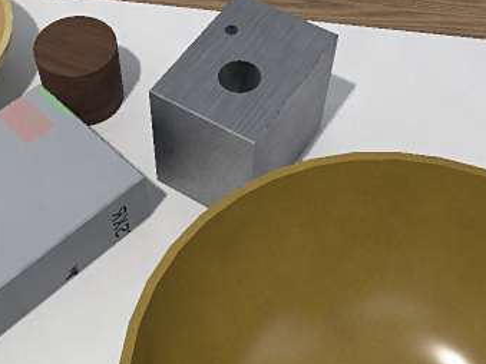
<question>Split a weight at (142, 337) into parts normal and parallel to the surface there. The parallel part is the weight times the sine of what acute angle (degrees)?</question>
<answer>79 deg</answer>
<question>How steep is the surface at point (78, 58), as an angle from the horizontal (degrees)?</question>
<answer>0 deg</answer>
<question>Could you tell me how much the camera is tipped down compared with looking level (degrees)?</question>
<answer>56 deg</answer>
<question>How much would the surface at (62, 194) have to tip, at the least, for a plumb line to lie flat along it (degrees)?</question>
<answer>90 deg</answer>
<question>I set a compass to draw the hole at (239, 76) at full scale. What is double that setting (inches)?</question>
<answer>0.6 inches</answer>
